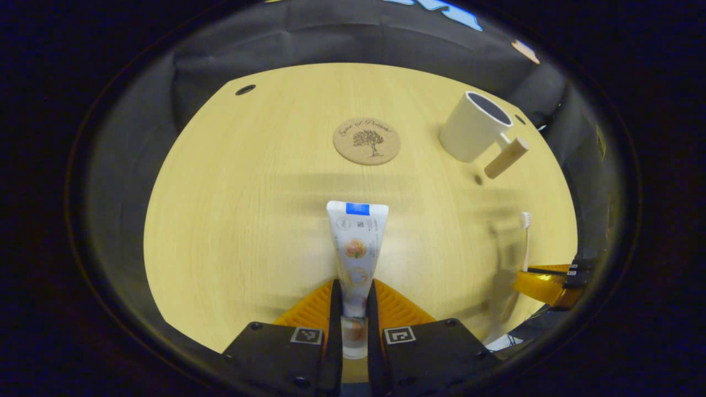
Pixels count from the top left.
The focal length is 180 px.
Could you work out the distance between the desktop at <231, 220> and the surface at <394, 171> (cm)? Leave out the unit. 21.0
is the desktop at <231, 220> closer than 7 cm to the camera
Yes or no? No
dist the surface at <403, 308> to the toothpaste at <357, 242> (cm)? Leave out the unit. 5.9
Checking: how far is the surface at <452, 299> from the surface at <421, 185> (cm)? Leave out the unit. 17.0
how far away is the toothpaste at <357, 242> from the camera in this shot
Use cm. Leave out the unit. 9.9
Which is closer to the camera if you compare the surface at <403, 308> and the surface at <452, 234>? surface at <403, 308>
